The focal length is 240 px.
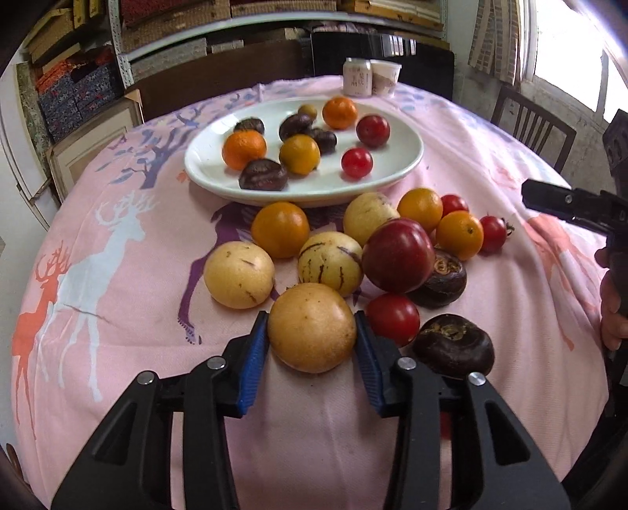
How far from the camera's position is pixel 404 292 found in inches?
4.54

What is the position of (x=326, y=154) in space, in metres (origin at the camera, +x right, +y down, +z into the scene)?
(0.017, -0.111, 0.242)

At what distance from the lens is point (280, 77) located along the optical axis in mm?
946

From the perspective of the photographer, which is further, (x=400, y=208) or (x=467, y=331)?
(x=400, y=208)

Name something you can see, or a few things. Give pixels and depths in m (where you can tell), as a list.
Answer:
- dark fruit (453,345): 0.094 m
- wooden chair (530,126)
- yellow-tan round fruit (312,328): 0.100 m
- white plate (397,169)
- red tomato (393,318): 0.111 m

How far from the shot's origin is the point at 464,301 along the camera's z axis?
136mm

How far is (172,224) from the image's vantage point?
0.20 m

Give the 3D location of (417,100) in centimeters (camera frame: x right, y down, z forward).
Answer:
(24.1, -35.7, 42.0)

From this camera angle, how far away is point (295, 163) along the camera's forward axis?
200 mm

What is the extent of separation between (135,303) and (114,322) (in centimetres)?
2.5

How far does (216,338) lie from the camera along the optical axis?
5.18 inches

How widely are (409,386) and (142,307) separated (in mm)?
171

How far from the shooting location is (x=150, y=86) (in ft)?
2.40

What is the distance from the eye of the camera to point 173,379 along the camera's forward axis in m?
0.07

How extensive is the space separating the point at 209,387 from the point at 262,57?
4.236ft

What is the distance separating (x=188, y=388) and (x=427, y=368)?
8.0cm

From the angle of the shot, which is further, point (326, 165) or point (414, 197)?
point (326, 165)

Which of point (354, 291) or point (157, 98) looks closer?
point (354, 291)
